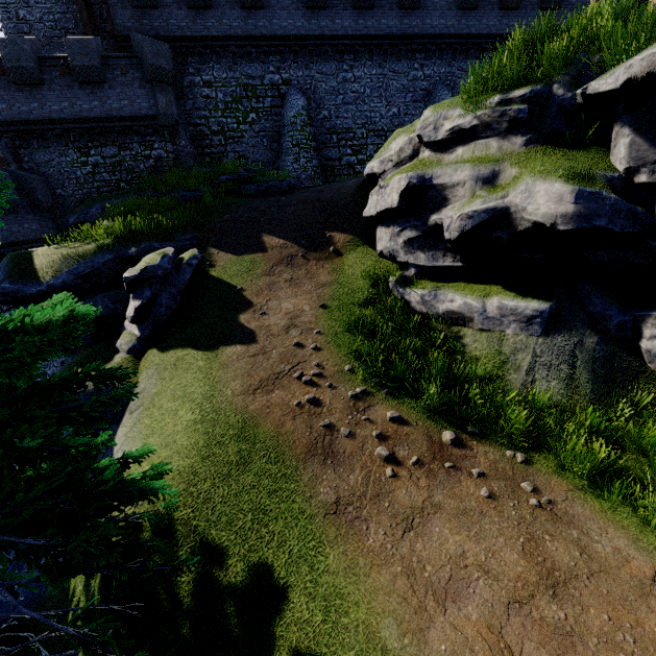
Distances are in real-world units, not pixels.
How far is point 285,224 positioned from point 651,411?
1404 centimetres

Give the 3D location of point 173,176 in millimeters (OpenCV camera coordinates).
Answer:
(-8167, -7992, 17736)

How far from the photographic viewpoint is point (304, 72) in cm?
2206

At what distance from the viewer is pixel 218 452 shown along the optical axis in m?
6.94

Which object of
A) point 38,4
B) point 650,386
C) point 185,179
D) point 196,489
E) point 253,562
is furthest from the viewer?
point 38,4

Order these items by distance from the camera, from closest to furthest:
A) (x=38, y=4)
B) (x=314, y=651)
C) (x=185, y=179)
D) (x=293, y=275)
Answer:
(x=314, y=651)
(x=293, y=275)
(x=185, y=179)
(x=38, y=4)

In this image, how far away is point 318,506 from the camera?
6.08 meters

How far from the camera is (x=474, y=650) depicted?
4.17 metres

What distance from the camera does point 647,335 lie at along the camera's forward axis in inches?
284

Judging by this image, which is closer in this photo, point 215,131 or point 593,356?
point 593,356

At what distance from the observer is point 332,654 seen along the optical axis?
426 cm

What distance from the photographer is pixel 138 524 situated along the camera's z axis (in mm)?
5845

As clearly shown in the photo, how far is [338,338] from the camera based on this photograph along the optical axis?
33.1 ft

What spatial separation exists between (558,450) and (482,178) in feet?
20.9

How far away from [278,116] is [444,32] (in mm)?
12239

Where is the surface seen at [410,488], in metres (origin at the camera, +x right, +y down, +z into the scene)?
(1.57, 3.06, 6.33)

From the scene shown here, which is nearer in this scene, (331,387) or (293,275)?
(331,387)

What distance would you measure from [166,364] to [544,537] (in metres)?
9.66

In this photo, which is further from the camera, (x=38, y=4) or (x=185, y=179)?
(x=38, y=4)

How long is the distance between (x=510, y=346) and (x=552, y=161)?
14.2 ft

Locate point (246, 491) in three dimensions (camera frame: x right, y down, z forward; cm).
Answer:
(-154, 309, 629)

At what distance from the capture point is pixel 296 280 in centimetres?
1290

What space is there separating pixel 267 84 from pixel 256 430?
922 inches
